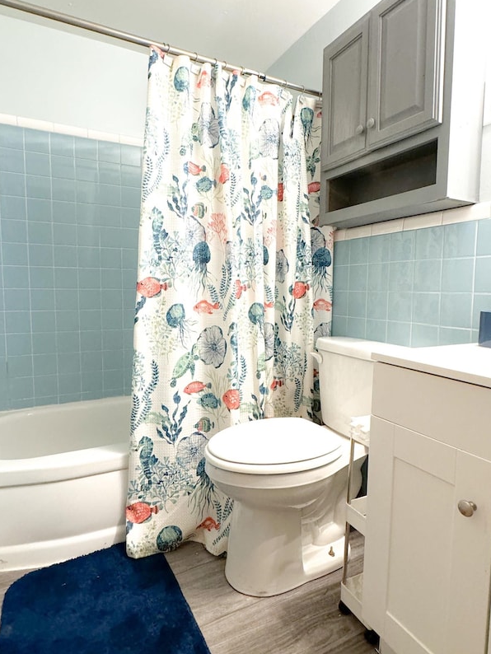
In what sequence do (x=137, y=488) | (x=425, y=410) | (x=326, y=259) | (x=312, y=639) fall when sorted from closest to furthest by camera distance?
(x=425, y=410) < (x=312, y=639) < (x=137, y=488) < (x=326, y=259)

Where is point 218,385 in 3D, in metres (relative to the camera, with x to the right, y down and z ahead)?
(-0.11, 0.24, 1.54)

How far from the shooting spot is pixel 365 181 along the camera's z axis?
1679 mm

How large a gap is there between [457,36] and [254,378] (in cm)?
133

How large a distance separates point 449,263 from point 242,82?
1.07 metres

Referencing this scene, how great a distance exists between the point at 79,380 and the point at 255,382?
3.47 ft

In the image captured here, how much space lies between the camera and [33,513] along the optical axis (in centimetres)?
137

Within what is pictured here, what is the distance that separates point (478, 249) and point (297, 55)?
1.49 meters

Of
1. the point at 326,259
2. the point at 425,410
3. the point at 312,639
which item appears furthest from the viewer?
the point at 326,259

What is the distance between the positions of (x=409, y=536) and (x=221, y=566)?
833 millimetres

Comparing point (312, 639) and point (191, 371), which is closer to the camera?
point (312, 639)

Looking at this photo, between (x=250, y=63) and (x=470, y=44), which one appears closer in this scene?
(x=470, y=44)

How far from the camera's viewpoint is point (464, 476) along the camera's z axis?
760mm

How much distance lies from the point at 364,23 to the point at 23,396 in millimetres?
2216

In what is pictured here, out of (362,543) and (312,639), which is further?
(362,543)

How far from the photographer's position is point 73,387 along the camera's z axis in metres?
2.08

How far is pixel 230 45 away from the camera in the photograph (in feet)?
6.71

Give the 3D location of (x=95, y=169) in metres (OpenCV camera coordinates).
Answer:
(-0.80, -0.84, 2.03)

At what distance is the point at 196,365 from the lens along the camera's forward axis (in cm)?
151

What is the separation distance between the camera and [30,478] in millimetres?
1343

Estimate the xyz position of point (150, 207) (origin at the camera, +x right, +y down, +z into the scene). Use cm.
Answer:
(-35, -43, 138)

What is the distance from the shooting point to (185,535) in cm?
154

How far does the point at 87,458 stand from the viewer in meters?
1.42
